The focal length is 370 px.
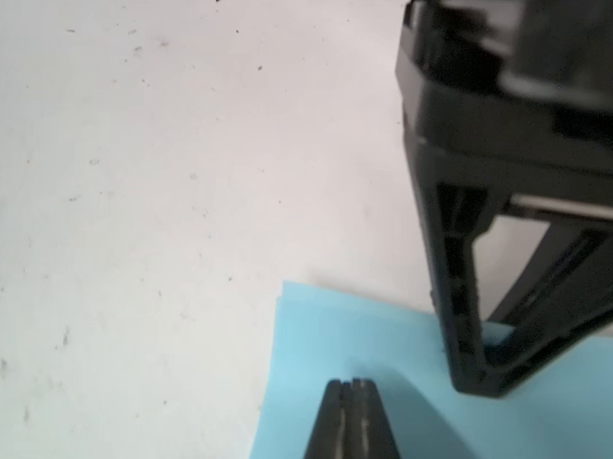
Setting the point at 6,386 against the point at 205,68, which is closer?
the point at 6,386

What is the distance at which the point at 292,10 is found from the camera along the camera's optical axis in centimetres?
25.7

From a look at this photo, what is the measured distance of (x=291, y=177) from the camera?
16.5 cm

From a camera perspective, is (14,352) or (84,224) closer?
(14,352)

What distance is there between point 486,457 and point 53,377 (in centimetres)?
12.7

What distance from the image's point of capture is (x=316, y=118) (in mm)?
188

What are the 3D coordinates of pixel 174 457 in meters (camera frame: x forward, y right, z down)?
(0.110, -0.034, 0.056)

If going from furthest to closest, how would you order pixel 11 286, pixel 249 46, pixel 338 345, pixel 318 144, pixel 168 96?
pixel 249 46, pixel 168 96, pixel 318 144, pixel 11 286, pixel 338 345

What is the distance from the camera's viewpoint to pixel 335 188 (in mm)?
161

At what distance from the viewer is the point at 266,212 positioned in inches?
6.09

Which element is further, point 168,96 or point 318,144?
point 168,96

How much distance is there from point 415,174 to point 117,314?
11.3 cm

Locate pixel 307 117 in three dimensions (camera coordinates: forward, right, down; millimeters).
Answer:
(188, 1, -55)

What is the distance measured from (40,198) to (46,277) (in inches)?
1.53

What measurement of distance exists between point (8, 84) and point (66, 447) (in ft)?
0.609

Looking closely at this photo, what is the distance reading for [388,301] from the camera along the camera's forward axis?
13.1 cm

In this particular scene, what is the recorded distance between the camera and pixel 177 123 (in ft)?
0.618

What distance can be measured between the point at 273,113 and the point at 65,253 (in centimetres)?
10.5

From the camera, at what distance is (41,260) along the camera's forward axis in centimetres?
14.7

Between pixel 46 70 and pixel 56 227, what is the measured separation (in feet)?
0.375

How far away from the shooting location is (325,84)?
0.205m

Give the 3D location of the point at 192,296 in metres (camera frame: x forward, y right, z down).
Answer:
(0.136, -0.038, 0.021)

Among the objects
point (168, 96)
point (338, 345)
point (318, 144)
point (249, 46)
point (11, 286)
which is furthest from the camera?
point (249, 46)
